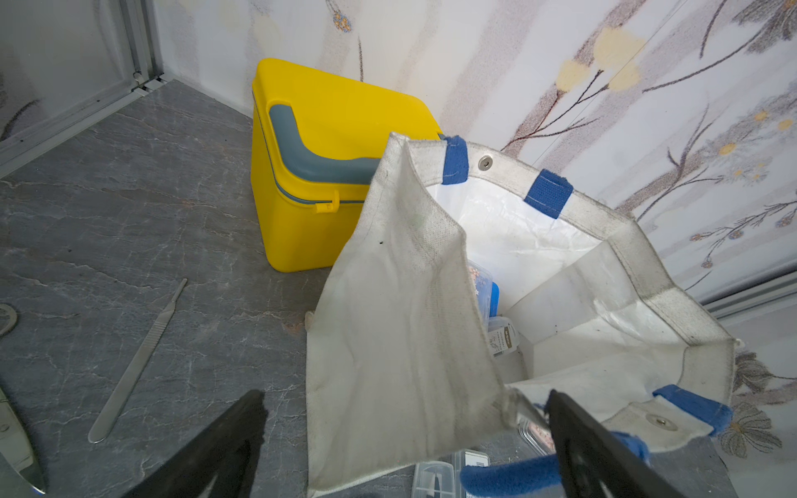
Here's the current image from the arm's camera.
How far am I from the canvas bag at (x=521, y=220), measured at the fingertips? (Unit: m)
0.251 metres

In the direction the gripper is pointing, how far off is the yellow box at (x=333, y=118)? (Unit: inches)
8.5 inches

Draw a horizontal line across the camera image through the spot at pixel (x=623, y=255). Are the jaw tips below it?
Yes

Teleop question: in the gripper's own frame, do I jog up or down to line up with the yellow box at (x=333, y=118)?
Up

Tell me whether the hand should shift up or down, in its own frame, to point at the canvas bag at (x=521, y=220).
Down

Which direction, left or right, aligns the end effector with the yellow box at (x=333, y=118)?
Left

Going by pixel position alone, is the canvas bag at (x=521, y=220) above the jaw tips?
Yes

